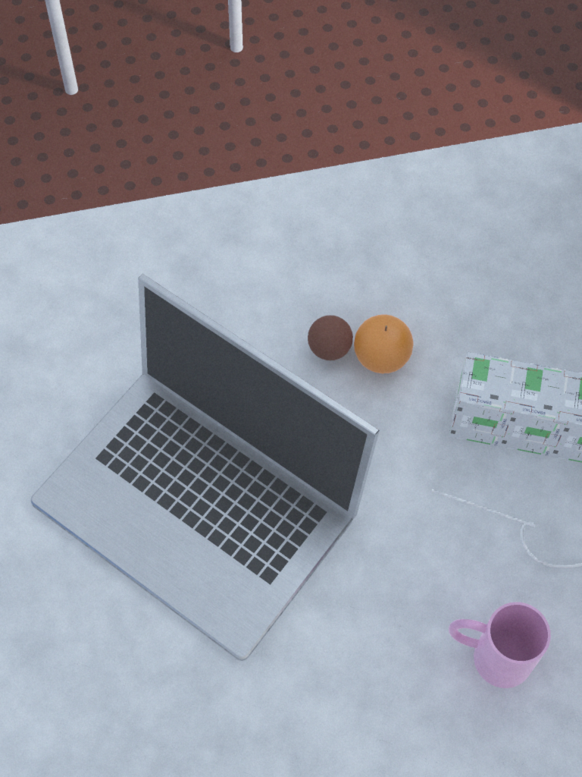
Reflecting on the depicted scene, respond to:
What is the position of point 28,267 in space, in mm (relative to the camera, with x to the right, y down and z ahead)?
(-344, -158, 1639)

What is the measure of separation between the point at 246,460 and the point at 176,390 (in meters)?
0.124

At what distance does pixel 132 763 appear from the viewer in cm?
135.2

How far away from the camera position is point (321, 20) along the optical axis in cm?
284.5

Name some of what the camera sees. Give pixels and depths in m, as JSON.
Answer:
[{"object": "laptop", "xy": [213, 476], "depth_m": 1.492}, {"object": "mug", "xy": [511, 638], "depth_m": 1.415}]

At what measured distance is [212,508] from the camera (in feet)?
4.836

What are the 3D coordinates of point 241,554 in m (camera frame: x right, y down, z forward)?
(-0.057, 0.192, 1.448)

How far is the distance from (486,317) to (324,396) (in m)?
0.371

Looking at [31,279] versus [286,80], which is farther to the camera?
[286,80]

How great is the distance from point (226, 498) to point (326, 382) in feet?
0.664

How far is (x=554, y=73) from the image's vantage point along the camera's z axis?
9.124 ft

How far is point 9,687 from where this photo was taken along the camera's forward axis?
4.554 feet

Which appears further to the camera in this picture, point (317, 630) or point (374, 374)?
point (374, 374)

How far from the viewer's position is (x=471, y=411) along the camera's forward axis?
1463mm

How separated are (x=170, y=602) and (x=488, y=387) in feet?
1.451

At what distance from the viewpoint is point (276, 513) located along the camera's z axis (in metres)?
1.473

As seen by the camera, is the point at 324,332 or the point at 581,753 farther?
the point at 324,332

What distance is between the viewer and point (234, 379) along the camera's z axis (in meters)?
1.414
